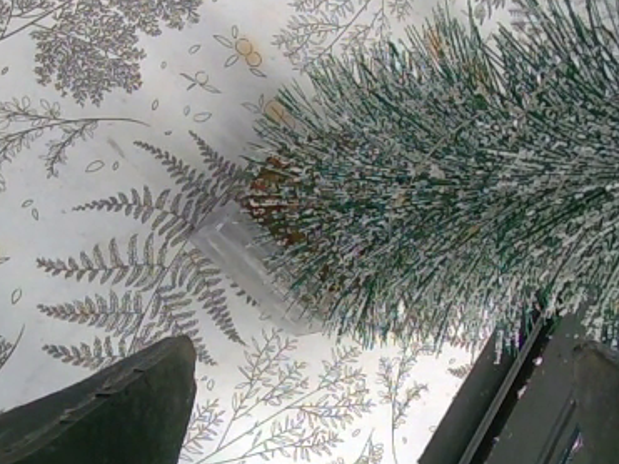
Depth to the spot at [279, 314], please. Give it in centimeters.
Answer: 33cm
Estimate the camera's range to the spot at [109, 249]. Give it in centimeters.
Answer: 31cm
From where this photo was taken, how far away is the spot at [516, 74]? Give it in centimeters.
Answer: 19cm
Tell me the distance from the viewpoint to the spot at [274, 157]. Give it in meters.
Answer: 0.35m
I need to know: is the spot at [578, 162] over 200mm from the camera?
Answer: no
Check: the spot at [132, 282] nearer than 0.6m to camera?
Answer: yes
